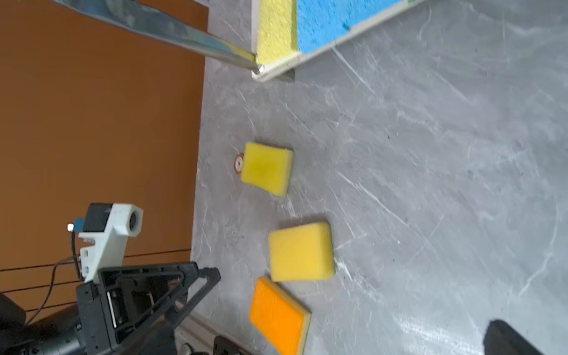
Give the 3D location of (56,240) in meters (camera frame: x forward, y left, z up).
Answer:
(0.682, 0.428, -0.110)

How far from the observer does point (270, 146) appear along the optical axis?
0.541 meters

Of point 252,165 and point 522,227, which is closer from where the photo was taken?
point 522,227

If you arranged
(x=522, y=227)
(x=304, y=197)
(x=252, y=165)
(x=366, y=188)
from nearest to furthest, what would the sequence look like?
1. (x=522, y=227)
2. (x=366, y=188)
3. (x=304, y=197)
4. (x=252, y=165)

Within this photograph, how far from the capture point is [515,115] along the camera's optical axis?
0.271m

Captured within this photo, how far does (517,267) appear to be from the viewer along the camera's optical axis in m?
0.268

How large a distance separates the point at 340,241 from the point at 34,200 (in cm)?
58.1

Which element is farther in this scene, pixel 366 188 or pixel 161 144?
pixel 161 144

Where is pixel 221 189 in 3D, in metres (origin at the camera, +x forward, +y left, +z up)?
(0.684, 0.124, -0.022)

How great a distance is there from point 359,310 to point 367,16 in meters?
0.336

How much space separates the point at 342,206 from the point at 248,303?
0.270 m

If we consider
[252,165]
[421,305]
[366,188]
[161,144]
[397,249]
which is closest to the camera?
[421,305]

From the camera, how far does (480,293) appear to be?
29.2 cm

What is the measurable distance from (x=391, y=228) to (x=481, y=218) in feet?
0.344

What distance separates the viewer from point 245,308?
1.946 feet

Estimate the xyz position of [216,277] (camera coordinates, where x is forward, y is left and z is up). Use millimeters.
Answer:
(412, 79, -114)

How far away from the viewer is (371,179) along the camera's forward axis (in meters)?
0.397

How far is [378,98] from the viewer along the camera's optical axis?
1.293 ft

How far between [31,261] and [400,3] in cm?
74.8

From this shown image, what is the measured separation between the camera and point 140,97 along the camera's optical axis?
0.758m

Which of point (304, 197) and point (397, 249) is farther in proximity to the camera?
point (304, 197)

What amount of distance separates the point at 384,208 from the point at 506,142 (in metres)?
0.152

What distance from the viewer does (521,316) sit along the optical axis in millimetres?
264
